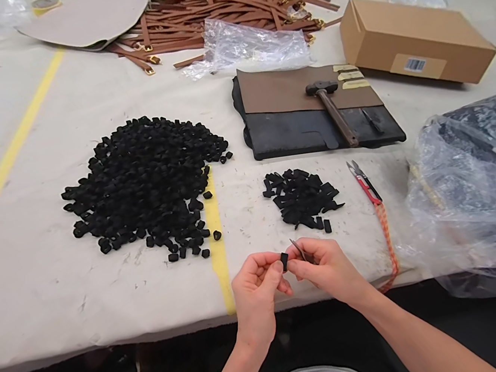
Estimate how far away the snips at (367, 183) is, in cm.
42.7
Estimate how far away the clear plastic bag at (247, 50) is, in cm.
59.7
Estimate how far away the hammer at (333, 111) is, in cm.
49.0
